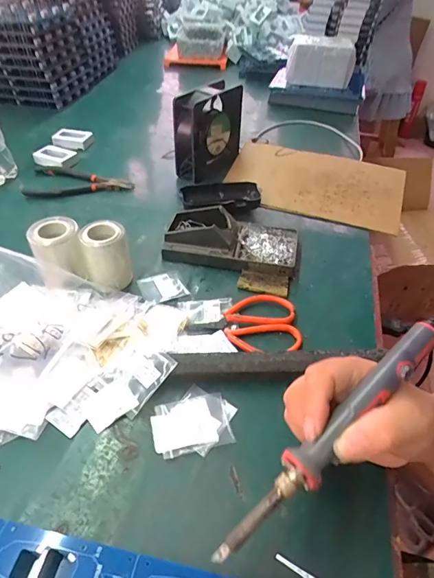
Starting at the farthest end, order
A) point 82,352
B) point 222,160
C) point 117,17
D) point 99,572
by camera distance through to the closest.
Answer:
point 117,17
point 222,160
point 82,352
point 99,572

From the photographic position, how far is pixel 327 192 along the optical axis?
585mm

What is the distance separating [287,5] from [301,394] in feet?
5.648

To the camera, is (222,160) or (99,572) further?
(222,160)

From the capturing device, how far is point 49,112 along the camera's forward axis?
80.6 cm

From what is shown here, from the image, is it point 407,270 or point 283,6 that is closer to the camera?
point 407,270

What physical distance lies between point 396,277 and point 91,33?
1.055 metres

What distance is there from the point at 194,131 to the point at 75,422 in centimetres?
43.6

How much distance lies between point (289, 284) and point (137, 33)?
1.144 m

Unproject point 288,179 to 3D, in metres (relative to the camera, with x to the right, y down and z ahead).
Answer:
(0.108, -0.165, 0.598)

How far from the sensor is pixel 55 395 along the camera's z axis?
34.0 cm

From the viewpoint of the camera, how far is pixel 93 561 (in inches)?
9.74

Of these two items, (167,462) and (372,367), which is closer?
(372,367)

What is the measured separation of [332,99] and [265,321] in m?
0.644

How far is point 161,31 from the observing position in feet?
4.211

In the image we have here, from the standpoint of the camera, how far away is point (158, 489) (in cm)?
29.6

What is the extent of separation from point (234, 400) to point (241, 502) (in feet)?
0.269

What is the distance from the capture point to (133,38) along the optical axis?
3.907 ft

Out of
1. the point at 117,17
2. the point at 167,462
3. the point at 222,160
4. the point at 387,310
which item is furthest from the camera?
the point at 387,310

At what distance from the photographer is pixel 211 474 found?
30.6 centimetres

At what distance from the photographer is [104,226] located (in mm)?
424

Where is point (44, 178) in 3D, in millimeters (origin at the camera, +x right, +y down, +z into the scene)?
(-262, -168, 605)

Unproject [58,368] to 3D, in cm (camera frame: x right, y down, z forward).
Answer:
(-14.6, 7.3, 36.5)
